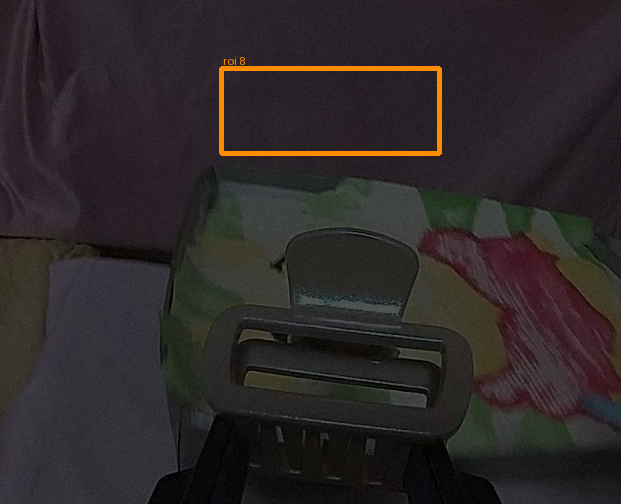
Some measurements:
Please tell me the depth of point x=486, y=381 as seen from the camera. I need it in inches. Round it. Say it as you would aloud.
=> eleven inches
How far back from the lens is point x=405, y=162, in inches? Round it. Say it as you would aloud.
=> forty-one inches
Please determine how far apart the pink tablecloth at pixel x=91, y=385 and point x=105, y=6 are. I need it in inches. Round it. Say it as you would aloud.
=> thirty inches
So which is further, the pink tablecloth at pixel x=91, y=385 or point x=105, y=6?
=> point x=105, y=6
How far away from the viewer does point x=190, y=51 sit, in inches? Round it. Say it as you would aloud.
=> thirty-four inches
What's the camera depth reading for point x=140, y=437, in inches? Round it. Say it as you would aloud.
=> eight inches
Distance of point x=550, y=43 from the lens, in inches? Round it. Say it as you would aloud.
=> thirty-eight inches
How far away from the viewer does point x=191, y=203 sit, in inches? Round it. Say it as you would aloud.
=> thirteen inches
